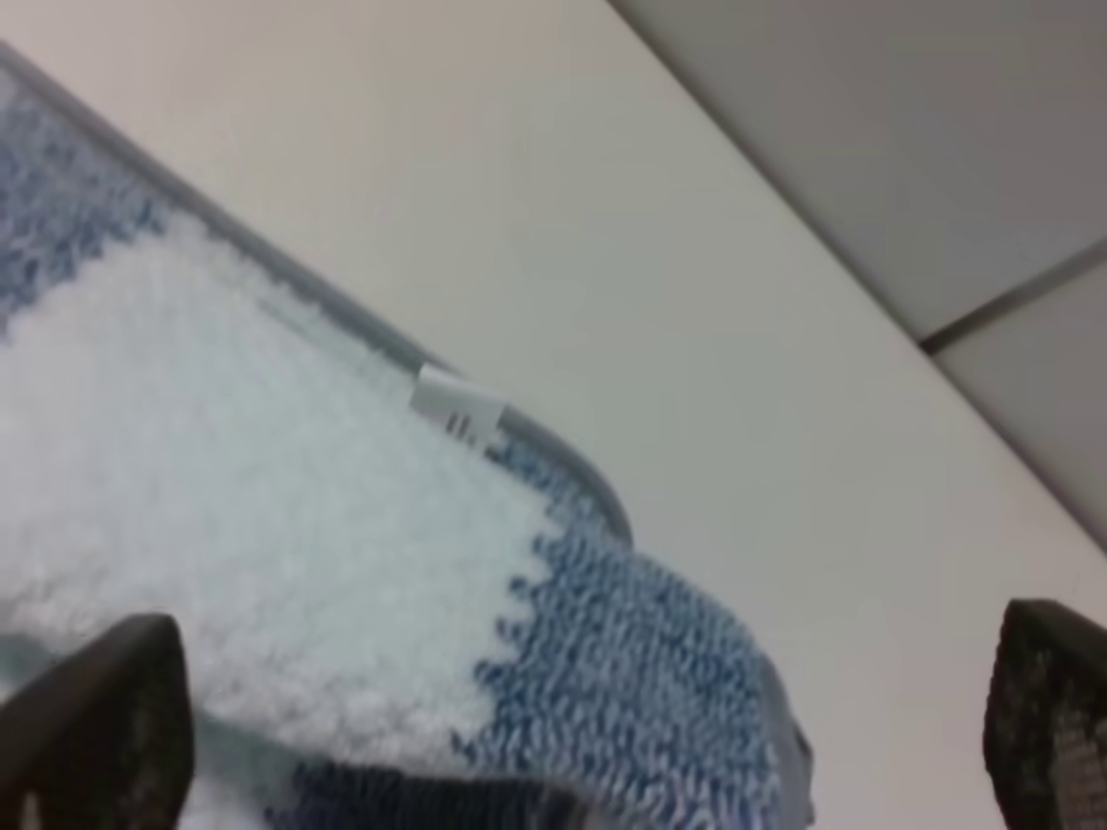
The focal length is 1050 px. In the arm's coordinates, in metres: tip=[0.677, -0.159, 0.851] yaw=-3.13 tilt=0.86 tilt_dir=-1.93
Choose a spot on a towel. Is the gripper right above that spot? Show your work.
Towel: at (393, 597)
Where the gripper would land: (475, 712)
Gap right in the image: about -0.011 m
Gap up in the image: about 0.016 m
Image right, in the arm's axes = (cos(yaw), sin(yaw)) = (cos(-3.13), sin(-3.13)) = (-1.000, -0.012)
Image up, in the arm's axes = (-sin(yaw), cos(yaw)) = (0.012, -1.000)
Move = gap right * image right + gap up * image up = -0.011 * (-1.000, -0.012) + 0.016 * (0.012, -1.000) = (0.011, -0.016) m
New position = tip + move = (0.677, -0.159) + (0.011, -0.016) = (0.688, -0.175) m
Length of the move = sqrt(0.011^2 + (-0.016)^2) = 0.019 m
Lined up (within 0.02 m)? 0.019 < 0.02, so yes
